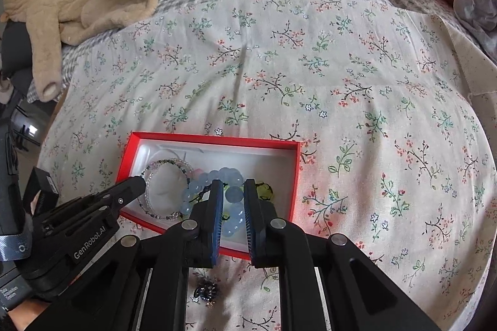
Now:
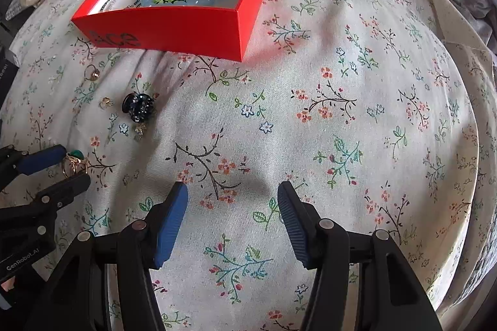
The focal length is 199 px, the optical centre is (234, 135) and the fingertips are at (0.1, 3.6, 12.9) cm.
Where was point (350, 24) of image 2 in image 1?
[386, 167]
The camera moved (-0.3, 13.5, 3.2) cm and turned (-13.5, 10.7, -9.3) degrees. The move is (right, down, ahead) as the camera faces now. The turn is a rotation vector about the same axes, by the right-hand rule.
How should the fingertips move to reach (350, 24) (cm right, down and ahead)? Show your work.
Match in image 1: (386, 167)
Lens distortion: too large to triangulate
Depth: about 16.4 cm
Right of the camera: about 12.7 cm
Down from the camera: about -12.1 cm
Offset = (right, down, depth) - fingertips = (12.7, -12.1, 16.4) - (0.1, 3.6, 12.9) = (12.6, -15.7, 3.5) cm
Would closing now pinch that exact spot? no
